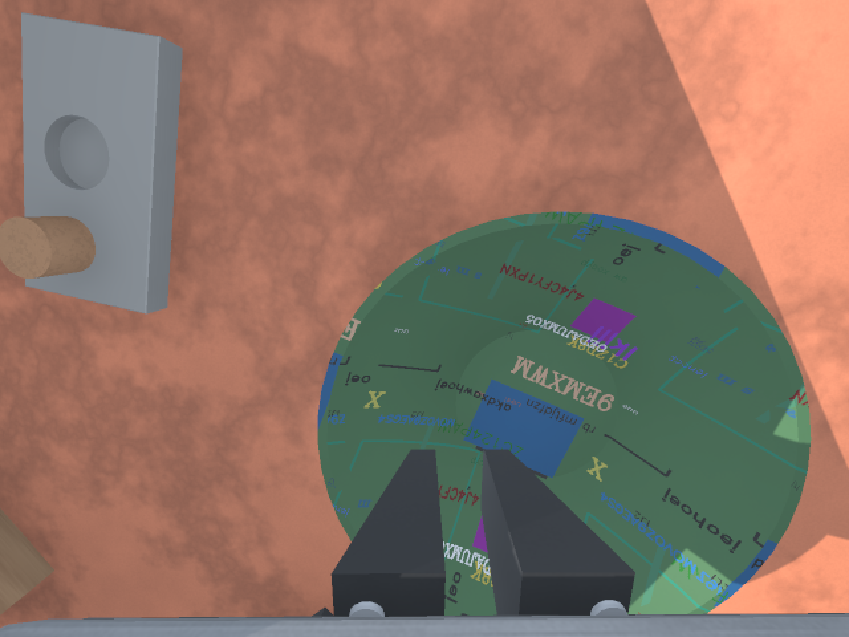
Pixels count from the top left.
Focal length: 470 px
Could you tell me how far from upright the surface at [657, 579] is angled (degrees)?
44 degrees
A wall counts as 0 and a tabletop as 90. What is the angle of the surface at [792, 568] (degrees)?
90 degrees
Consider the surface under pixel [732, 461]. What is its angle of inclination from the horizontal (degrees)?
44 degrees
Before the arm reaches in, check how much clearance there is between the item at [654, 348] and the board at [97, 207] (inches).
3.3 in
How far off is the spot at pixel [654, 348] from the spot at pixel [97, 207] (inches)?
7.7 in
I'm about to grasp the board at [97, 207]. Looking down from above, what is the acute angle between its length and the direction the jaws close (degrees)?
80 degrees
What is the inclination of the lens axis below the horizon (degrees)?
75 degrees
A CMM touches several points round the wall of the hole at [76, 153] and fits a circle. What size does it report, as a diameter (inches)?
1.0 in
